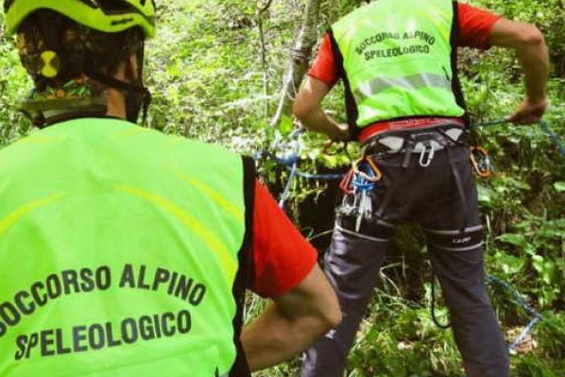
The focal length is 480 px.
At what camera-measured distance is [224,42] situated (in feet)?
21.7

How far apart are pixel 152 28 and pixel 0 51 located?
18.6 feet

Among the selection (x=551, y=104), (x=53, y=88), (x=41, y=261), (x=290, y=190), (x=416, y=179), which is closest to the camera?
(x=41, y=261)

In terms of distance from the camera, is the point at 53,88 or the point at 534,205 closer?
the point at 53,88

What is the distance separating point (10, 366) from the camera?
881mm

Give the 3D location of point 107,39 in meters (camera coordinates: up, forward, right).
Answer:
(0.40, 1.25, -0.47)

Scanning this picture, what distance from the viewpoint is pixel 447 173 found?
106 inches

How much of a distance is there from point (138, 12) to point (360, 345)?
2638 mm

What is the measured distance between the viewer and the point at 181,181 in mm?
1051

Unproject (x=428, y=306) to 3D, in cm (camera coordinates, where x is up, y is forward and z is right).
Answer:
(-88, 374, 108)

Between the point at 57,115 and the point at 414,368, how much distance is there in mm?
2731

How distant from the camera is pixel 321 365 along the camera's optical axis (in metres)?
2.67

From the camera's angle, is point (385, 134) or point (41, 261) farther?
point (385, 134)

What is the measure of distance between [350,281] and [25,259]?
2.08 meters

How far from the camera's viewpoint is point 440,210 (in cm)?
277

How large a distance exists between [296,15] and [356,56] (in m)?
4.41

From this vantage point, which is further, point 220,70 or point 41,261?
point 220,70

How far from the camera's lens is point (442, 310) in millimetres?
3649

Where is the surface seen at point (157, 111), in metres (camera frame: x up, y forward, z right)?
(0.89, 5.46, -1.44)

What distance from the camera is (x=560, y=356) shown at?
3326mm

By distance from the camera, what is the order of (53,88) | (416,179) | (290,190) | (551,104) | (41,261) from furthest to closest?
(551,104) → (290,190) → (416,179) → (53,88) → (41,261)

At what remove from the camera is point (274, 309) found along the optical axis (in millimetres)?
1425

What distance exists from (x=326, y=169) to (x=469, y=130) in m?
1.31
